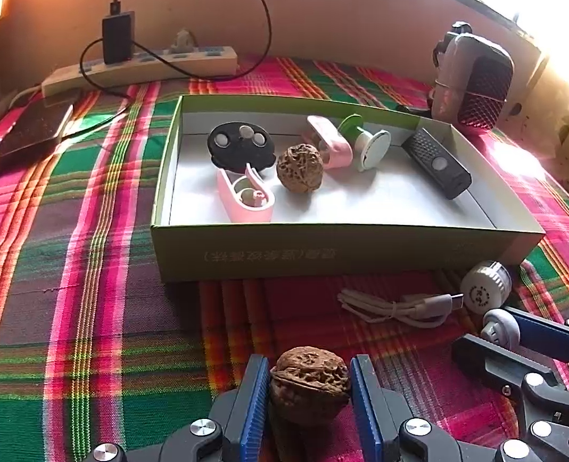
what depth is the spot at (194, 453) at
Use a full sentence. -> In this image, the depth of the spot at (194, 453) is roughly 6.2 cm.
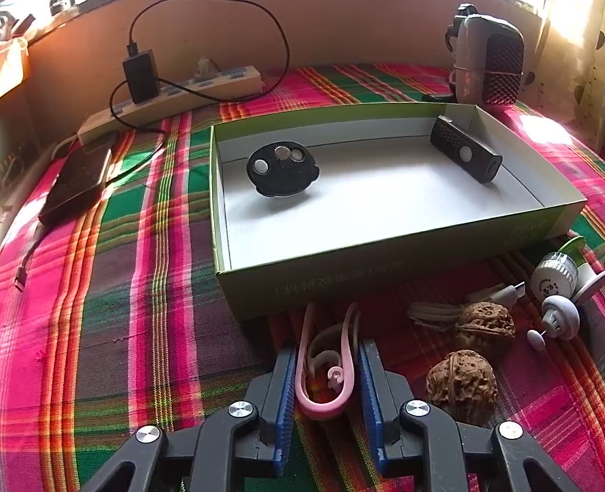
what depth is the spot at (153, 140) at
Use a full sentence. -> In this image, the depth of the spot at (153, 140) is roughly 29.9 cm.
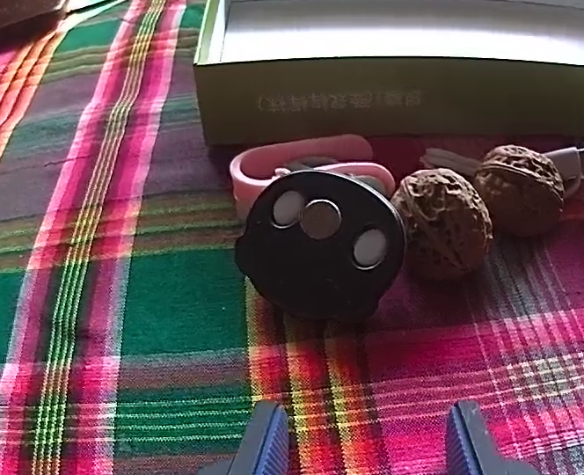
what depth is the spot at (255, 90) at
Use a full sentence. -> In this image, the depth of the spot at (255, 90) is roughly 18.6 cm.
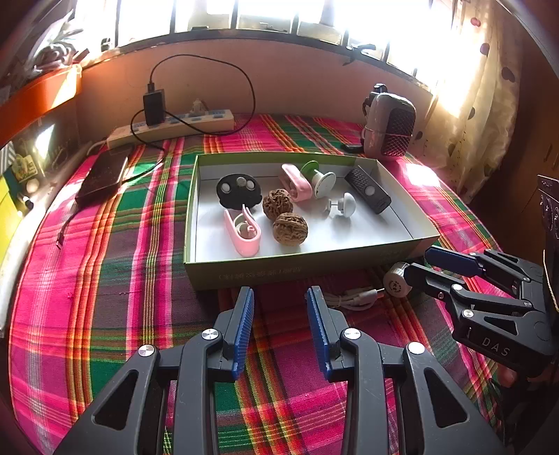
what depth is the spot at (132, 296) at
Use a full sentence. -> In this image, the depth of the spot at (132, 296) is roughly 13.8 cm.
